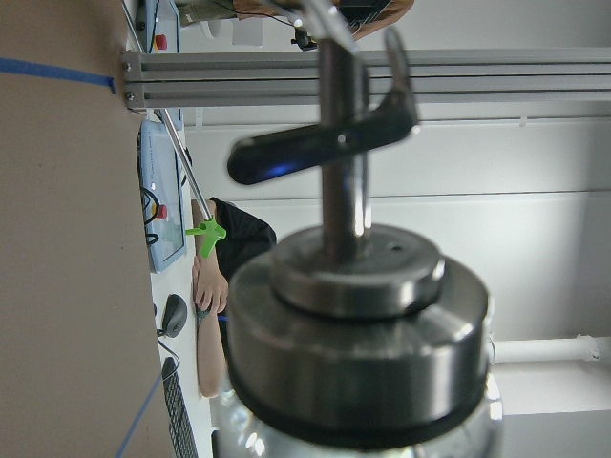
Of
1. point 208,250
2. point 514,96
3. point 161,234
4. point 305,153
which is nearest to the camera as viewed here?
point 305,153

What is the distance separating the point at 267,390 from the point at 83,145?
365 millimetres

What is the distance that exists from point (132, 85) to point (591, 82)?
0.55m

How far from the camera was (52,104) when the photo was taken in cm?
37.1

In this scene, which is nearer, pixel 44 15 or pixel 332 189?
pixel 332 189

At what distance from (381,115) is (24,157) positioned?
0.974ft

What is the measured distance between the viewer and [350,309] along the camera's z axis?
14.7cm

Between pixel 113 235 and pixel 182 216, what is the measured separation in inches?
22.13

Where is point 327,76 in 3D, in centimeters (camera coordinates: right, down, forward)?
(0.7, -5.1, 15.0)

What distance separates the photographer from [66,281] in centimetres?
38.7

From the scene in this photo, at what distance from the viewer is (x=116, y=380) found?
490 millimetres

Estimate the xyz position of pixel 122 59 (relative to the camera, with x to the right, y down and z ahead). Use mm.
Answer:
(-211, -193, 506)

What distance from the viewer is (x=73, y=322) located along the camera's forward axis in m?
0.40

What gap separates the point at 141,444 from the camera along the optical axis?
1.839 feet

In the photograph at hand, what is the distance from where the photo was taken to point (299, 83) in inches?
20.44

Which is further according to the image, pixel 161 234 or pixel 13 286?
pixel 161 234

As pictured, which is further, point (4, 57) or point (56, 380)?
point (56, 380)

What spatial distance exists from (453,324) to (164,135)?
0.88 meters

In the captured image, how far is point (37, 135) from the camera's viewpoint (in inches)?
13.76

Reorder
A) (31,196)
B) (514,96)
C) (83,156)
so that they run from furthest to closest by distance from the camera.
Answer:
1. (514,96)
2. (83,156)
3. (31,196)

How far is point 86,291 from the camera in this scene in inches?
16.70

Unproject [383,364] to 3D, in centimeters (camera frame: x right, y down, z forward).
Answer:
(2.4, 4.2, 13.7)

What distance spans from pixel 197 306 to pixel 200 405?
0.974 feet
